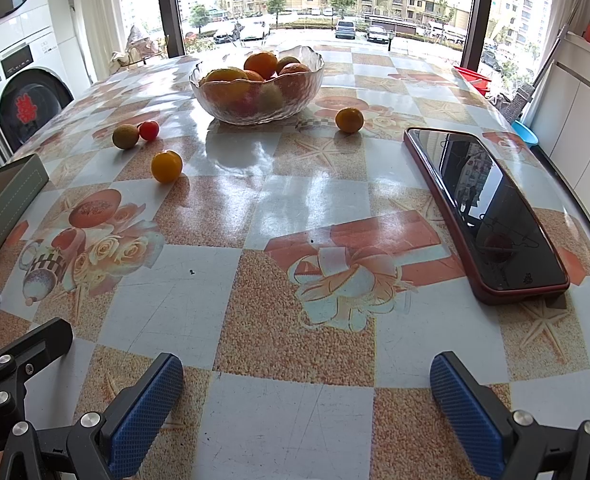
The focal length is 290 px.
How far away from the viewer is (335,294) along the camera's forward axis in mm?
132

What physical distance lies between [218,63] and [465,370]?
0.33 m

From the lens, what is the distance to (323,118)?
9.97 inches

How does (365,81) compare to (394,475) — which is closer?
(394,475)

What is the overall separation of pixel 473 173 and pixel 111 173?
0.29 m

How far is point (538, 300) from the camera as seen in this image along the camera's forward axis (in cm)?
12.0

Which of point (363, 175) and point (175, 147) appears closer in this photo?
point (363, 175)

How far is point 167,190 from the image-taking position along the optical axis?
192mm

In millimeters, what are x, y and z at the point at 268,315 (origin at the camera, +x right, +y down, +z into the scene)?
(-12, 33, 126)

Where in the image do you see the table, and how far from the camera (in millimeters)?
(294, 430), 92 millimeters

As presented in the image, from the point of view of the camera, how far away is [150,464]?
3.16 inches

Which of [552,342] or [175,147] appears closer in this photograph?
[552,342]

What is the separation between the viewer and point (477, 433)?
5.9cm

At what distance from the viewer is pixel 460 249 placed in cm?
14.2

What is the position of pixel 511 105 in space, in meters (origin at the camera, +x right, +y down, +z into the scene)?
(1.235, -0.834, 1.237)

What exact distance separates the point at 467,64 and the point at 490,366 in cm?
185.4

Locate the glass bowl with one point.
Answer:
(217,90)

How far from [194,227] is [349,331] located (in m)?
0.10

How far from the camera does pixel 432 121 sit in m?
0.26

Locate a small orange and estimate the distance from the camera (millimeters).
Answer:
(349, 119), 221 millimeters
